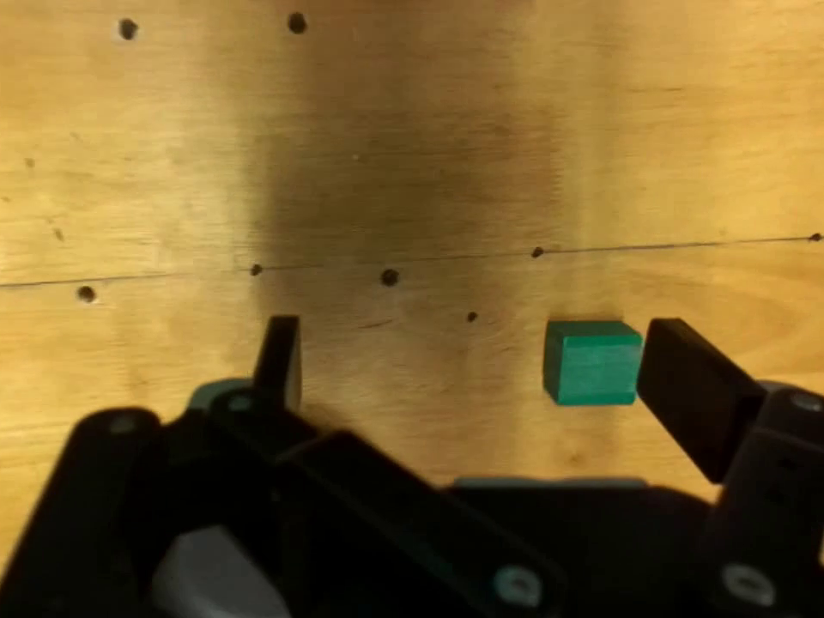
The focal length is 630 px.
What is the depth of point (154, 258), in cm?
33.0
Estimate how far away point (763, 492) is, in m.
0.09
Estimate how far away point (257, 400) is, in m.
0.11
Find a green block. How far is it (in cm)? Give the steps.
Position in the image: (596, 366)
Edge pixels: (593, 320), (593, 405)
Apparent span = 405 - 320 = 85 px
Physical span ≈ 4.4 cm
Depth = focal length · physical span / apparent span = 630 · 4.4 / 85 = 32.6 cm
